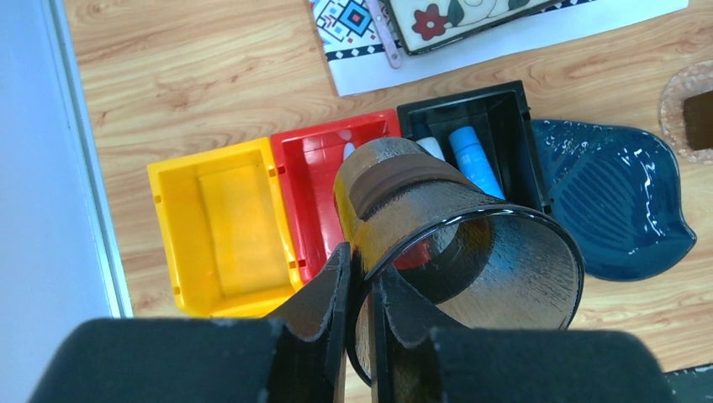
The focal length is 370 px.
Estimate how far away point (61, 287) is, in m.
0.404
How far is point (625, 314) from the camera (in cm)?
41.2
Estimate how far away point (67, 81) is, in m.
0.465
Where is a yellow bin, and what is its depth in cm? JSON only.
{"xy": [213, 186], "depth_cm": 41.6}
